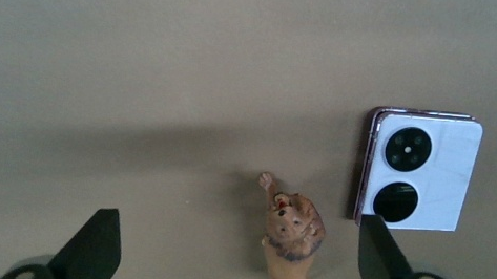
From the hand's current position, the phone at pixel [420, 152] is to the right.
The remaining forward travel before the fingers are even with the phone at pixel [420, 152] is 101 mm.
